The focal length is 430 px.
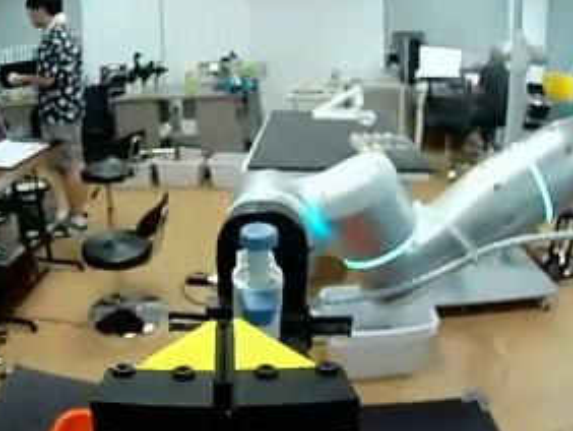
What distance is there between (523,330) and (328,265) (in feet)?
3.42

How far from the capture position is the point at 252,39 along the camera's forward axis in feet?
15.10

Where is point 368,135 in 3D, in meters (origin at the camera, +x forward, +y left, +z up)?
(1.864, -0.368, 0.345)

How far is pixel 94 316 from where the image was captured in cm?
187.7

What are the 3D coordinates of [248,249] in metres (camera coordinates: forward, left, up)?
(0.207, 0.018, -0.016)

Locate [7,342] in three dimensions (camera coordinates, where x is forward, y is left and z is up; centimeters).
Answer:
(159.8, 122.4, -62.1)

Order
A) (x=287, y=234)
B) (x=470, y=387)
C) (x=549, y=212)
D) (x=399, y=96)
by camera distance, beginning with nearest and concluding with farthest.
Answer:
1. (x=287, y=234)
2. (x=549, y=212)
3. (x=470, y=387)
4. (x=399, y=96)

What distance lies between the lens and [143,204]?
10.207 feet

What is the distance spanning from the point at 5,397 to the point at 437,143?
4.71 m

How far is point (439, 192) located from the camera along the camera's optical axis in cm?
349.7

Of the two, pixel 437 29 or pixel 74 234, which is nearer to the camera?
pixel 74 234

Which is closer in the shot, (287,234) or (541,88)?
(287,234)

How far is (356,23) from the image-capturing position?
458.0 centimetres

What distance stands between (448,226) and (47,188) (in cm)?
263.8

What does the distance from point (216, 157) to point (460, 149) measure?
2643mm

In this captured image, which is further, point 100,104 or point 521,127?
point 100,104

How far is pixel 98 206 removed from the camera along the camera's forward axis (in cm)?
306.1

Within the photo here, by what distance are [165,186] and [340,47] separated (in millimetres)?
2652

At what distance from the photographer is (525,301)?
198.8 centimetres

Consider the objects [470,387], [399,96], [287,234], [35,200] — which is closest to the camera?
[287,234]

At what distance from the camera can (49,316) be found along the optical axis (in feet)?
6.04

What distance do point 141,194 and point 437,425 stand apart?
3.16 m

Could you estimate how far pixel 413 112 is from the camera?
4.60 meters
